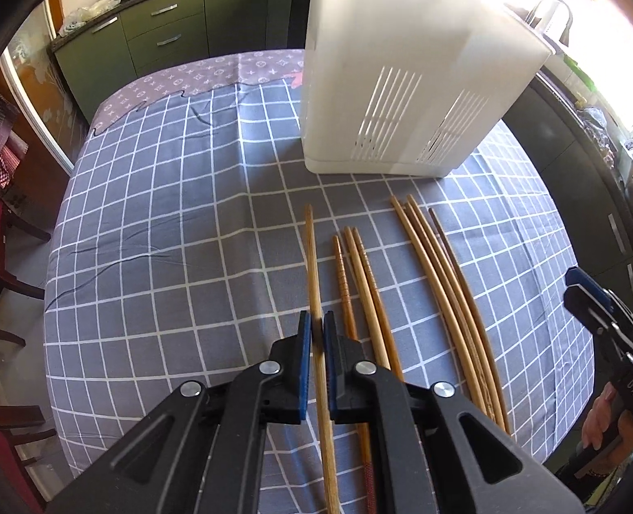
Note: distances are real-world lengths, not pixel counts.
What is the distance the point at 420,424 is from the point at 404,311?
9.4 centimetres

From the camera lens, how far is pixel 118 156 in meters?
0.17

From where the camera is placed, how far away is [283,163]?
18.1 cm

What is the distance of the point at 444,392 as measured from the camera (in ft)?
0.20

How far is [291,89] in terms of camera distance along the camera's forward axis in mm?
218

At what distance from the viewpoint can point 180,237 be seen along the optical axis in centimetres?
15.1

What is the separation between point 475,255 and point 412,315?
0.08m

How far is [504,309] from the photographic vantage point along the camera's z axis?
163 millimetres

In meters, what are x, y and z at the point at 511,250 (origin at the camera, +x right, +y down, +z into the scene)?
(0.184, -0.007, 0.185)

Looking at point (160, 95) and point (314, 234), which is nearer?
point (314, 234)

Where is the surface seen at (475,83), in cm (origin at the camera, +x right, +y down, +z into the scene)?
(9.0, -9.9, 9.5)

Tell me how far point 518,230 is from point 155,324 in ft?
1.05

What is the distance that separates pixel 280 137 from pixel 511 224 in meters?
0.23

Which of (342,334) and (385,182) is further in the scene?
(385,182)

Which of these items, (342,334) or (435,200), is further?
(435,200)

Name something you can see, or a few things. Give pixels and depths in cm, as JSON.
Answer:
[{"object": "checked tablecloth", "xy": [163, 219], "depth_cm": 15.3}, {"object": "white holder", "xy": [403, 89], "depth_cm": 10.7}]

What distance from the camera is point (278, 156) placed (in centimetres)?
18.3

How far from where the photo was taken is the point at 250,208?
16.4cm
